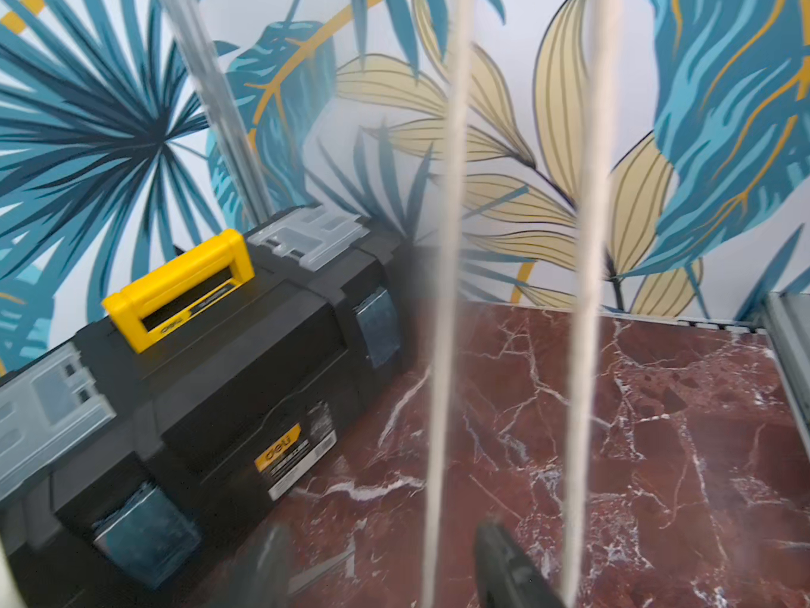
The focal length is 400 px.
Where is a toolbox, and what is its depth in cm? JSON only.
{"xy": [133, 450], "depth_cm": 28.5}
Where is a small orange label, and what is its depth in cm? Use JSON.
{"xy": [271, 455], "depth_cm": 38.0}
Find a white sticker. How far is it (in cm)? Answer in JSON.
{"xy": [323, 447], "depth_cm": 43.8}
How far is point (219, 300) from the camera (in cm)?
38.7
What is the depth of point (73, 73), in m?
0.455
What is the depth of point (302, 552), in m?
0.379
